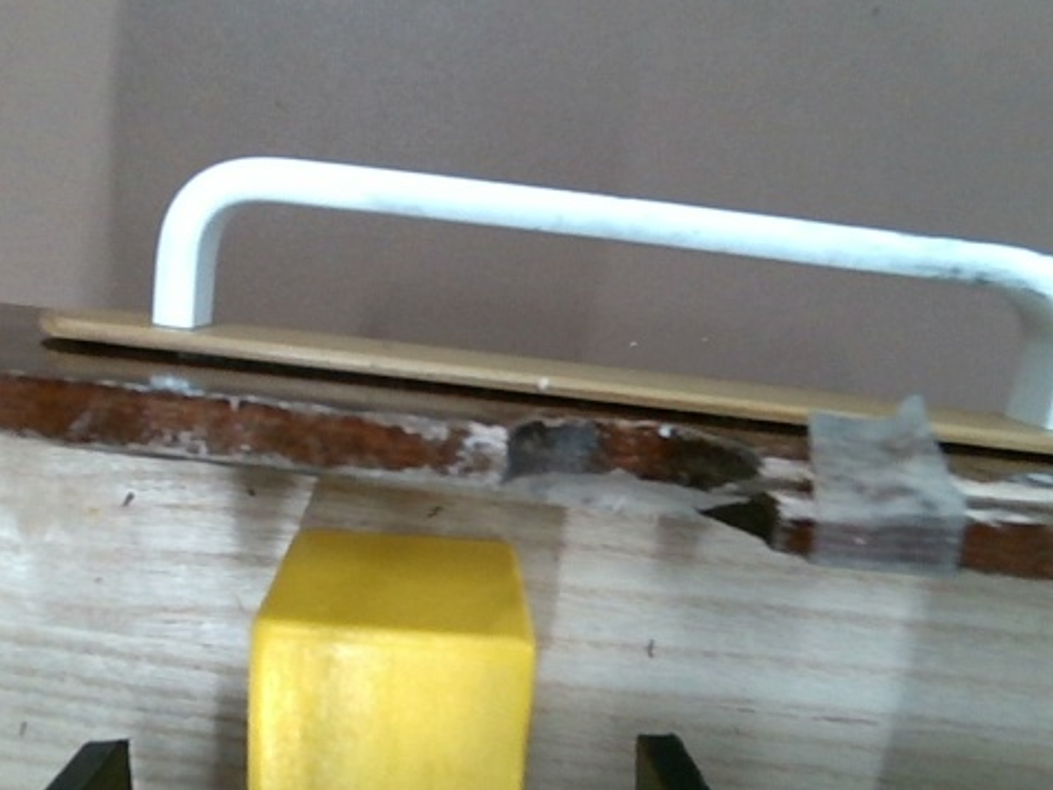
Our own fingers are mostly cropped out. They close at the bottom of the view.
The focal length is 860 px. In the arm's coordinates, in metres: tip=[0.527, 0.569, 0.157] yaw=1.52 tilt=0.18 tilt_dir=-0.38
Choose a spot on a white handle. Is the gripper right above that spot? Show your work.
White handle: at (613, 231)
Spot straight below the gripper: (384, 753)
Gap right in the image: about 0.040 m
Gap up in the image: about 0.096 m
Image right, in the arm's axes = (cos(yaw), sin(yaw)) = (cos(1.52), sin(1.52)) = (0.051, 0.999)
Image up, in the arm's axes = (-sin(yaw), cos(yaw)) = (-0.999, 0.051)
Move = gap right * image right + gap up * image up = 0.040 * (0.051, 0.999) + 0.096 * (-0.999, 0.051) = (-0.094, 0.045) m
Target = tip + move = (0.527, 0.569) + (-0.094, 0.045) = (0.433, 0.614) m
Length of the move = sqrt((-0.094)^2 + 0.045^2) = 0.104 m
Lined up (within 0.02 m)? 0.104 >= 0.02, so no
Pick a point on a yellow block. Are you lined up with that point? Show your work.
Yellow block: at (388, 704)
Spot straight below the gripper: (384, 753)
Gap right in the image: about 0.004 m
Gap up in the image: about 0.023 m
Image right, in the arm's axes = (cos(yaw), sin(yaw)) = (cos(1.52), sin(1.52)) = (0.051, 0.999)
Image up, in the arm's axes = (-sin(yaw), cos(yaw)) = (-0.999, 0.051)
Move = gap right * image right + gap up * image up = 0.004 * (0.051, 0.999) + 0.023 * (-0.999, 0.051) = (-0.023, 0.005) m
Target = tip + move = (0.527, 0.569) + (-0.023, 0.005) = (0.504, 0.574) m
Length of the move = sqrt((-0.023)^2 + 0.005^2) = 0.024 m
Lined up (within 0.02 m)? 0.024 >= 0.02, so no
